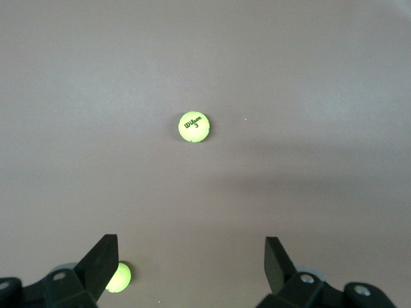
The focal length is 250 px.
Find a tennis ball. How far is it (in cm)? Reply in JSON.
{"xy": [193, 126], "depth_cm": 53.2}
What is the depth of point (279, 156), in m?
0.605
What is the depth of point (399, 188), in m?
0.620
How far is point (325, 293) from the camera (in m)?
0.101
